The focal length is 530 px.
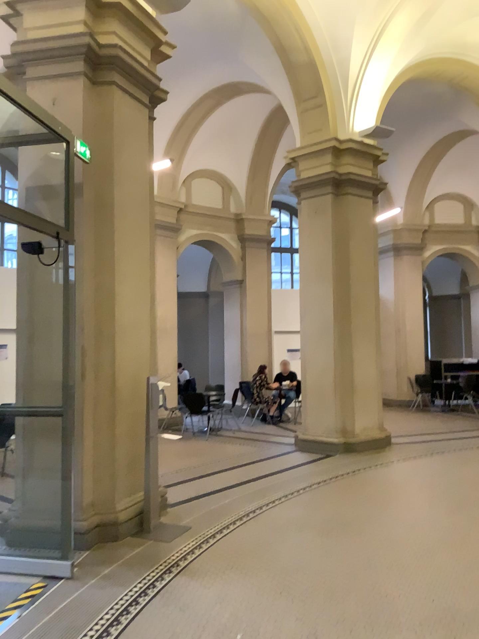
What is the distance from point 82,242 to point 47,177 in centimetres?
63

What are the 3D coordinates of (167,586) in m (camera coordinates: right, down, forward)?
(-0.49, 1.79, 3.55)

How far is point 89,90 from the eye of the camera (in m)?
4.62

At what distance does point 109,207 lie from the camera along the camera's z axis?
4.82 meters

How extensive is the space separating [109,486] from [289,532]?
159 cm

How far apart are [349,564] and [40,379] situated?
2853 millimetres

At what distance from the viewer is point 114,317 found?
189 inches

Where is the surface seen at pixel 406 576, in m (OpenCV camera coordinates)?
(1.14, 1.77, 3.65)

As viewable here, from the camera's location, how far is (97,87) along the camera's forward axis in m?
4.70

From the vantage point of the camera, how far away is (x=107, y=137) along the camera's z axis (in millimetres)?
4836

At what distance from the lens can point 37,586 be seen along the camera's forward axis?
11.8 ft

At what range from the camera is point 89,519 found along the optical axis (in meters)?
4.40

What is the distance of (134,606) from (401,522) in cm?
248

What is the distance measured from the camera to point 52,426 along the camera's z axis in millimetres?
4480

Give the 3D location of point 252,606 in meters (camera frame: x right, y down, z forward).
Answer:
(0.07, 1.77, 3.26)

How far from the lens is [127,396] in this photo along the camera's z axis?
15.8 feet

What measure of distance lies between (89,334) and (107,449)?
101 centimetres
